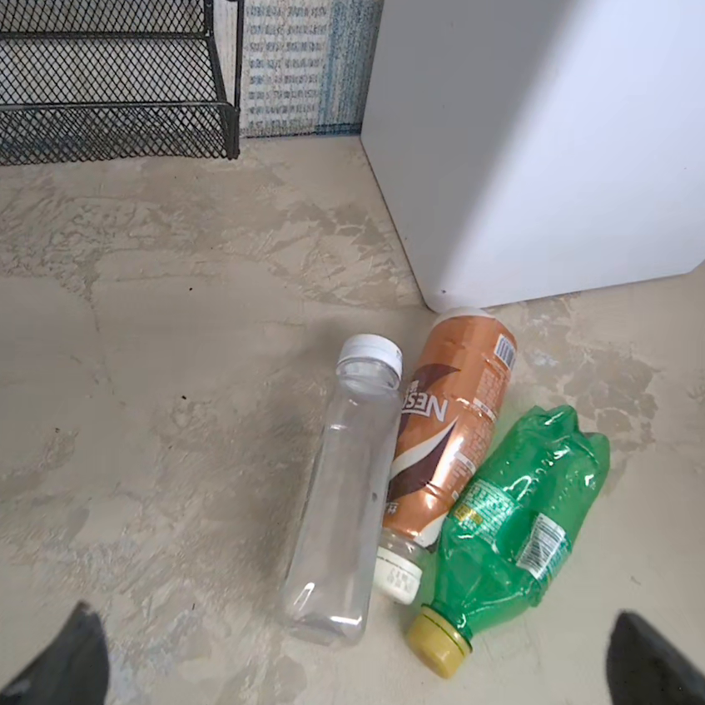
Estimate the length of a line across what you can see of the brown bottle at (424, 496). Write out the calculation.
Physical size ≈ 16.3 cm
Opposite edges: (394, 599), (479, 309)
Size in the image = sqrt((479 - 394)^2 + (599 - 309)^2) = 302 px
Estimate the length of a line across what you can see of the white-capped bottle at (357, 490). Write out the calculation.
Physical size ≈ 3.8 cm
Opposite edges: (309, 481), (384, 496)
Size in the image = sqrt((384 - 309)^2 + (496 - 481)^2) = 76 px
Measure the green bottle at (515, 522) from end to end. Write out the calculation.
Physical size ≈ 15.3 cm
Opposite edges: (428, 666), (577, 421)
Size in the image = sqrt((577 - 428)^2 + (666 - 421)^2) = 287 px
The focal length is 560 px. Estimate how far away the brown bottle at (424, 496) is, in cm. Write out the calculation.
Distance = focal length * physical size / size in the image = 560 * 16.3 / 302 = 30.2 cm
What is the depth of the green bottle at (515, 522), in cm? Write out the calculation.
Distance = focal length * physical size / size in the image = 560 * 15.3 / 287 = 29.9 cm
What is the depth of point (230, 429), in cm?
35.0
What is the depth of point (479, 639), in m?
0.314
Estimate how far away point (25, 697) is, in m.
0.073
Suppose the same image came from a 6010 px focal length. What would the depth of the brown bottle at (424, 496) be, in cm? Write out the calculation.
Distance = focal length * physical size / size in the image = 6010 * 16.3 / 302 = 324.4 cm
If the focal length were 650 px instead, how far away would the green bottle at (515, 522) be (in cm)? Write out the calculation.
Distance = focal length * physical size / size in the image = 650 * 15.3 / 287 = 34.7 cm
